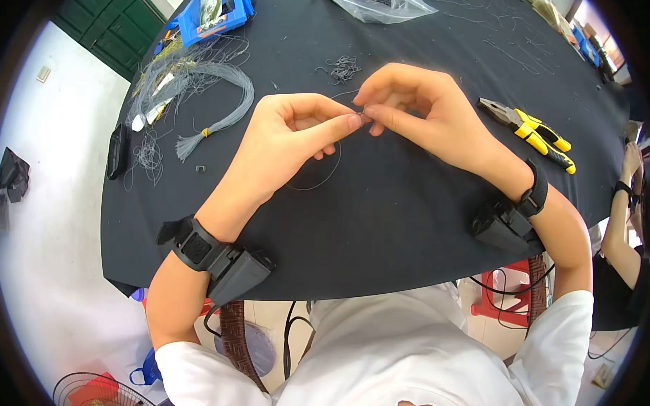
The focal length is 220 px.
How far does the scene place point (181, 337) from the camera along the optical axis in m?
0.169

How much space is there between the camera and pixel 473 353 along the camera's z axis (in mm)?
149

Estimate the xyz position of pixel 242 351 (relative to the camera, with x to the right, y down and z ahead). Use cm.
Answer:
(-12.2, 21.9, 25.0)

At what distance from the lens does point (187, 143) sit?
240mm

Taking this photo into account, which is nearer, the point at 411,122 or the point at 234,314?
the point at 411,122

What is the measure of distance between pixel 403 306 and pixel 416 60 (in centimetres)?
36.1

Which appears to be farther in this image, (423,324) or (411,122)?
(423,324)

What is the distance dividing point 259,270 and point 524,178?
0.245 metres

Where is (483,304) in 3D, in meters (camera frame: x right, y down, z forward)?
(0.729, 0.461, 0.725)

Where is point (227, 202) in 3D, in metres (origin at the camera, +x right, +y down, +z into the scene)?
(-0.072, 0.000, 0.150)

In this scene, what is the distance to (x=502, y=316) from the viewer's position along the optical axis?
19.61 inches

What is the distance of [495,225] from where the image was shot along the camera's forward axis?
144 millimetres

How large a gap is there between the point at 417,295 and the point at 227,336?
31.2 cm

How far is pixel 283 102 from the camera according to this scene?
154mm

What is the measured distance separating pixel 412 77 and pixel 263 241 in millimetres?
195

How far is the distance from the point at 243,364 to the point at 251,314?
82.5 cm

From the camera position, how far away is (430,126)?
0.455 ft

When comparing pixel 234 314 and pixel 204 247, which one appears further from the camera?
pixel 234 314

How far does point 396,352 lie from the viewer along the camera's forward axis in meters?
0.191

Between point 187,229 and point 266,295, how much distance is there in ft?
0.336

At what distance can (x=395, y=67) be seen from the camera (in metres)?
0.131
